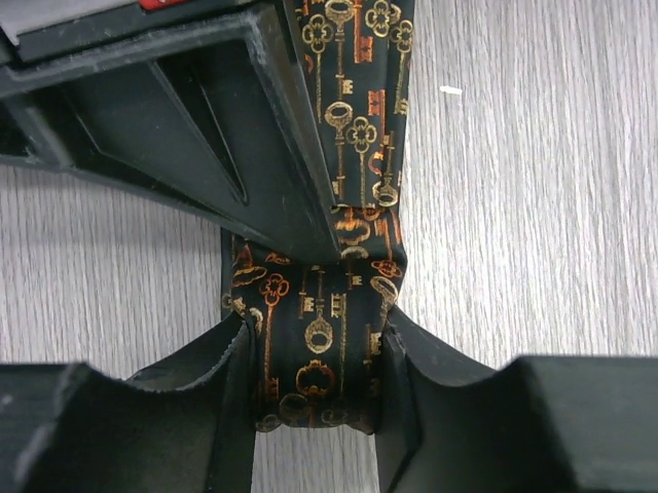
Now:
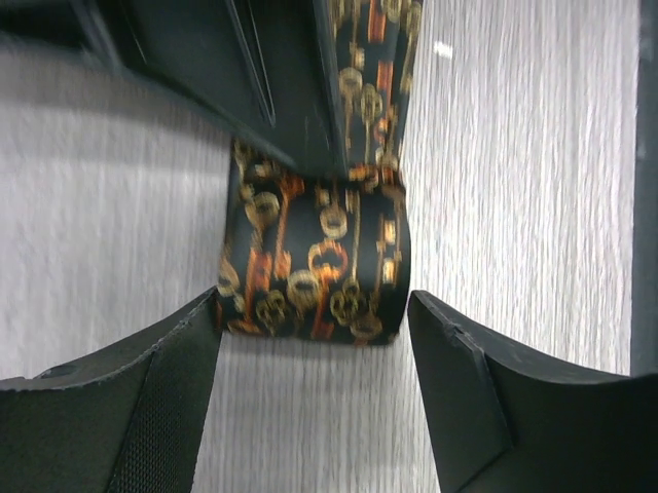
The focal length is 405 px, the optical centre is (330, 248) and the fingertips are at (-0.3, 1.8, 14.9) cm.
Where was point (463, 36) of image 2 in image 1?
[471, 70]
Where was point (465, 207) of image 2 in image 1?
[494, 260]
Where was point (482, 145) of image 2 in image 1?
[506, 189]
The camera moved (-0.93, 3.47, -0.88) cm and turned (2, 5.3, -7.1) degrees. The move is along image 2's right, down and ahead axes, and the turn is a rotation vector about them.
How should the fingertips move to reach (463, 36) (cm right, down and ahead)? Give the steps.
Same point in image 1: (471, 70)
Lens distortion: small
Without the rotation = (471, 70) rotated by (-2, -5.3, 7.1) degrees = (448, 107)
Disparity in y = 107 - 36 = 71 px
Pixels from centre = 107 - 248 = -141 px
Depth = (focal length · move down - pixels from centre · move ahead) / disparity = (405 · 3.47 - (-141) · (-0.88)) / 71 = (1405.35 - 124.08) / 71 = 1281.27 / 71 = 18.0 cm
Right of the camera ≈ 6.0 cm
Down from the camera ≈ -9.6 cm
Offset = (right, down, depth) - fingertips = (6.0, -9.6, 18.0) - (-0.3, 1.8, 14.9) = (6.3, -11.4, 3.1) cm
Would the fingertips close on that exact spot? no
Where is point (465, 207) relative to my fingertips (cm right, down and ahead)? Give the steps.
Same point in image 1: (494, 260)
Lens distortion: small
Without the rotation = (494, 260) rotated by (-2, -5.3, 7.1) degrees = (449, 291)
Disparity in y = 291 - 207 = 84 px
Pixels from centre = 291 - 248 = 43 px
Depth = (focal length · move down - pixels from centre · move ahead) / disparity = (405 · 3.47 - 43 · (-0.88)) / 84 = (1405.35 - (-37.84)) / 84 = 1443.19 / 84 = 17.2 cm
Right of the camera = (x - centre x) · depth / focal length = (465 - 330) · 17.2 / 405 = 5.7 cm
Down from the camera = (y - centre y) · depth / focal length = (207 - 248) · 17.2 / 405 = -1.7 cm
Offset = (right, down, depth) - fingertips = (5.7, -1.7, 17.2) - (-0.3, 1.8, 14.9) = (6.0, -3.5, 2.3) cm
Would the fingertips close on that exact spot? no
